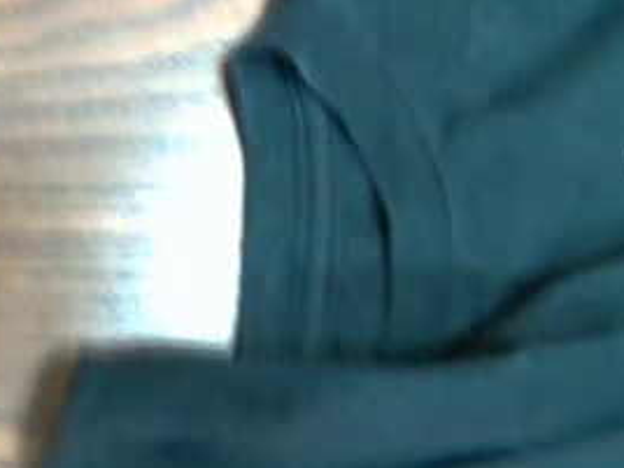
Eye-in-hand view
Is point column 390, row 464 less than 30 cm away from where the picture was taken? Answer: Yes
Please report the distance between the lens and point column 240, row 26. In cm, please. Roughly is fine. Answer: About 21 cm
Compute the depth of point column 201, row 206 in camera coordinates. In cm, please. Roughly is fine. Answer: About 20 cm
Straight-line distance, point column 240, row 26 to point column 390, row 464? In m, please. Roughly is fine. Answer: About 0.12 m
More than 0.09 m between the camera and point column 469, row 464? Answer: Yes
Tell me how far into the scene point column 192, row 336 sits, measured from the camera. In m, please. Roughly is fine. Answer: About 0.20 m
